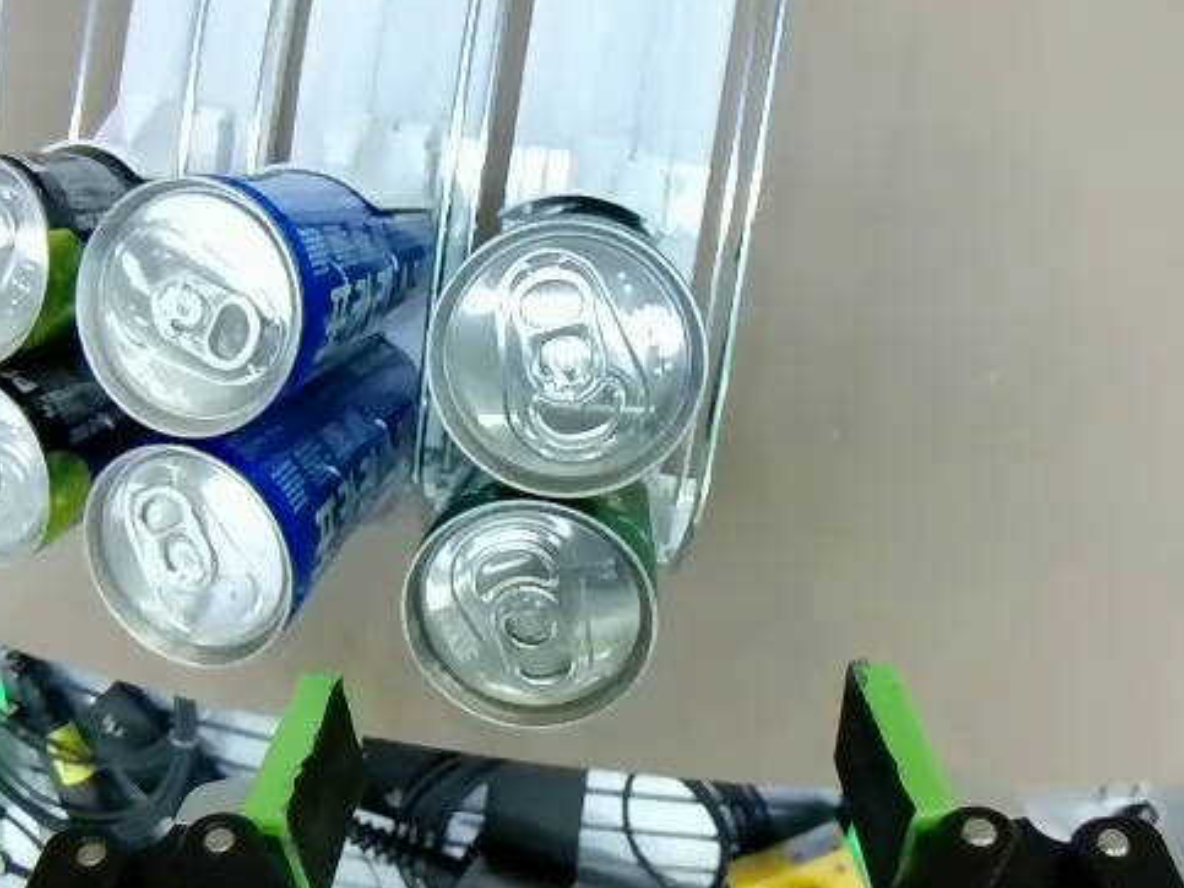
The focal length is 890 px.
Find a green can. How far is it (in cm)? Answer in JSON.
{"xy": [528, 604], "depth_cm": 17.3}
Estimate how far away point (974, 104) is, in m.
0.283
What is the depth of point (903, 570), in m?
0.325
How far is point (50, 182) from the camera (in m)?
0.180
